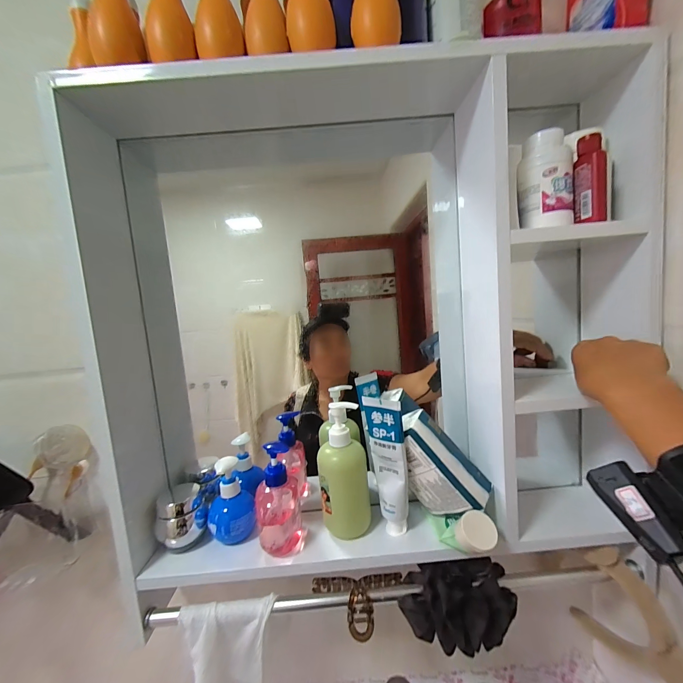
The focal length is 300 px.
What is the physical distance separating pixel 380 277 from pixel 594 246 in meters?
1.520

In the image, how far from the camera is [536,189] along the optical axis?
1.271 feet

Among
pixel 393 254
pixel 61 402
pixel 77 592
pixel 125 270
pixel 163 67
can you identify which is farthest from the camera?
pixel 393 254

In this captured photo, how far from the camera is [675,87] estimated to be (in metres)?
0.351

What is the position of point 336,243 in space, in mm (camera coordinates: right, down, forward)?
(-33, -581, 1804)

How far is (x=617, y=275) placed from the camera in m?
0.414

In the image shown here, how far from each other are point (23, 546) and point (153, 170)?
0.662m

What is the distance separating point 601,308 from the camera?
44.2 centimetres

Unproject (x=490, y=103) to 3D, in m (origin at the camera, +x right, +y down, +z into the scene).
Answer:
(0.169, -0.272, 0.352)

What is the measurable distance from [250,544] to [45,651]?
0.502m

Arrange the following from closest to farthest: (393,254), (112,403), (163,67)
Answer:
(163,67)
(112,403)
(393,254)

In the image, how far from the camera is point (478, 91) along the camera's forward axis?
0.375 metres

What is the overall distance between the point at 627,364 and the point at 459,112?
384 mm

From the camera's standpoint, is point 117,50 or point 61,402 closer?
point 117,50

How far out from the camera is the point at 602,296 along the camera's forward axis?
43.9 cm

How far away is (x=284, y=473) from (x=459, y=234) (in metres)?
0.430

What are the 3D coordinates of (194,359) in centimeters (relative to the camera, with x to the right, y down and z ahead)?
(-90.9, 11.6, 184.4)

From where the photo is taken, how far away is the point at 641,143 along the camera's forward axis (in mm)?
367

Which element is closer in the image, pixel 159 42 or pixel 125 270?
pixel 159 42

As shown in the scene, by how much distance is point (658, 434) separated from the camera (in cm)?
27.0

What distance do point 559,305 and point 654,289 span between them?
13.5cm

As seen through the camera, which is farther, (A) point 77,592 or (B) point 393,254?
(B) point 393,254

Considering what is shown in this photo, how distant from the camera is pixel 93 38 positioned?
12.87 inches
